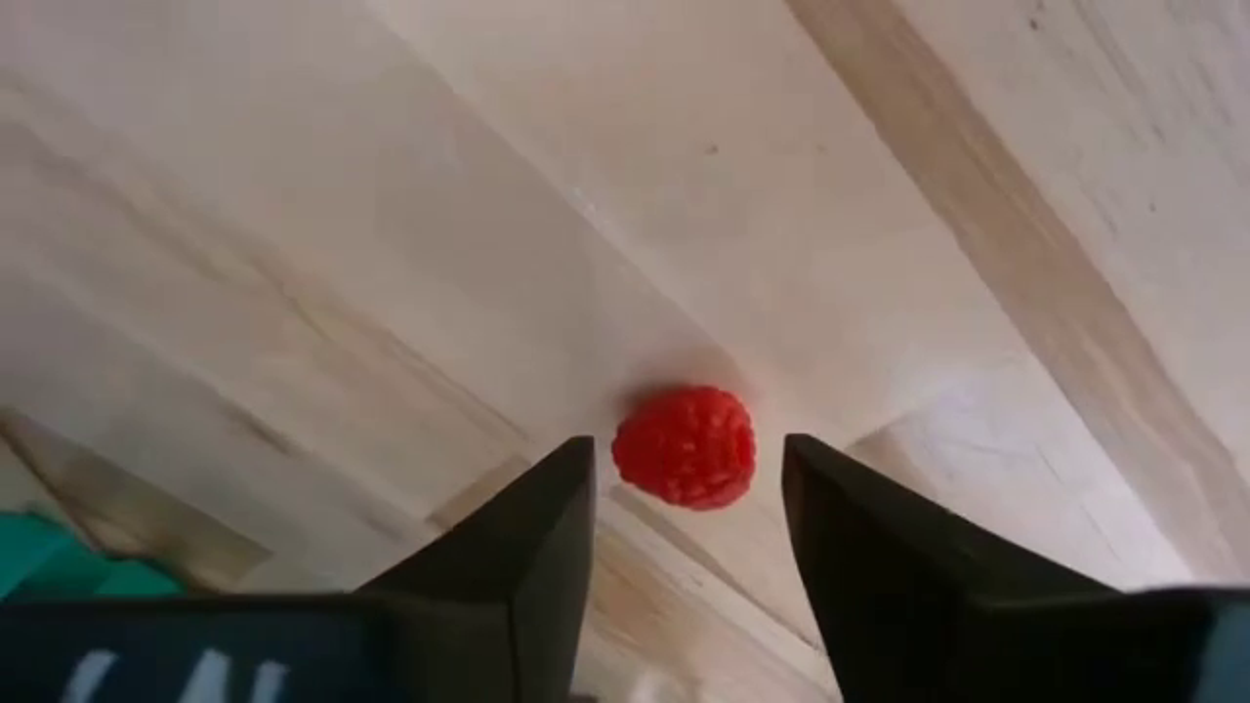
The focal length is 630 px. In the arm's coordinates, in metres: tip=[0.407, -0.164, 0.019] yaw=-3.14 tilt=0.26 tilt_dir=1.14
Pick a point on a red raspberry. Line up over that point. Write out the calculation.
Red raspberry: pixel (686, 448)
Going straight down, the gripper lands at: (699, 427)
Offset right in the picture ≈ -0.002 m
Offset up in the picture ≈ -0.003 m
Picture right, in the arm's axes = (cos(yaw), sin(yaw)) = (cos(-3.14), sin(-3.14)) = (-1.000, -0.002)
Picture up, in the arm's axes = (-sin(yaw), cos(yaw)) = (0.002, -1.000)
Move = offset right × picture right + offset up × picture up = -0.002 × (-1.000, -0.002) + (-0.003) × (0.002, -1.000) = (0.002, 0.003) m
New position = tip + move = (0.407, -0.164) + (0.002, 0.003) = (0.409, -0.161) m
Distance to move = √(0.002² + 0.003²) = 0.004 m
Already lined up (within 0.02 m)? 0.004 < 0.02, so yes
